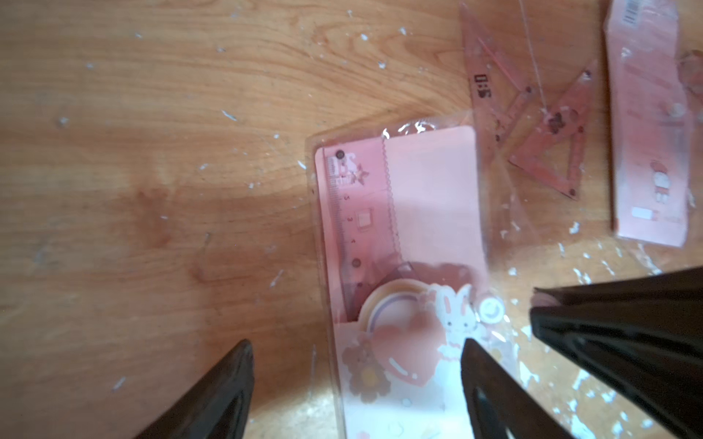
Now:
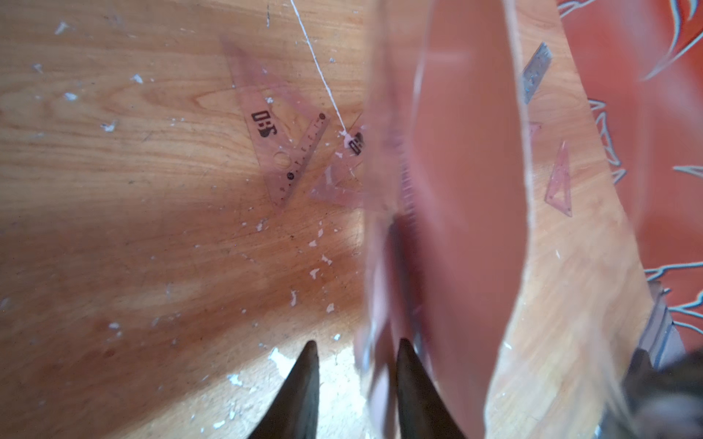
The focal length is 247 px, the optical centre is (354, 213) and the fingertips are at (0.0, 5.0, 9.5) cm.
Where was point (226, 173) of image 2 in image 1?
[449, 122]
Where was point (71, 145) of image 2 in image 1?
[360, 73]
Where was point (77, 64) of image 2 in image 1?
[370, 13]
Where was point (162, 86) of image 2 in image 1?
[416, 40]
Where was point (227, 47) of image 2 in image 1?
[463, 14]
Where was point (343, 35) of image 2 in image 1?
[554, 17]
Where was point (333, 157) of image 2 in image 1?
[533, 130]
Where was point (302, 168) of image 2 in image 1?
[507, 134]
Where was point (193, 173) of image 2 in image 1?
[427, 115]
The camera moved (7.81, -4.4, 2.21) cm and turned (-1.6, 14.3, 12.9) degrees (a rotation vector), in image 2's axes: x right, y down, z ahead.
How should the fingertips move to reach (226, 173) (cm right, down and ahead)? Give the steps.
Match in image 1: (449, 122)
Lens distortion: small
With the camera's turn undone = (449, 122) rotated by (1.6, -14.3, -12.9) degrees = (362, 107)
Disparity in x = 362 − 226 = 136 px
Pixels from centre = 362 − 354 = 8 px
Depth = (focal length × move right − pixels from centre × move ahead) / disparity = (247 × 7.81 − 8 × 2.21) / 136 = (1929.07 − 17.68) / 136 = 1911.39 / 136 = 14.1 cm
Right of the camera ≈ -7.4 cm
Down from the camera ≈ -2.1 cm
From the fingertips = (right, down, depth) − fingertips = (-7.4, -2.1, 14.1) − (0.0, 5.0, 9.5) = (-7.4, -7.1, 4.6) cm
Between the fingers? no
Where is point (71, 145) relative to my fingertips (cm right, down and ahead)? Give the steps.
Match in image 1: (360, 73)
Lens distortion: small
With the camera's turn undone = (360, 73) rotated by (1.6, -14.3, -12.9) degrees = (263, 67)
Disparity in x = 263 − 71 = 192 px
Pixels from centre = 263 − 354 = -91 px
Depth = (focal length × move right − pixels from centre × move ahead) / disparity = (247 × 7.81 − (-91) × 2.21) / 192 = (1929.07 − (-201.11)) / 192 = 2130.18 / 192 = 11.1 cm
Right of the camera ≈ -12.8 cm
Down from the camera ≈ -2.9 cm
From the fingertips = (right, down, depth) − fingertips = (-12.8, -2.9, 11.1) − (0.0, 5.0, 9.5) = (-12.8, -7.9, 1.6) cm
Between the fingers? no
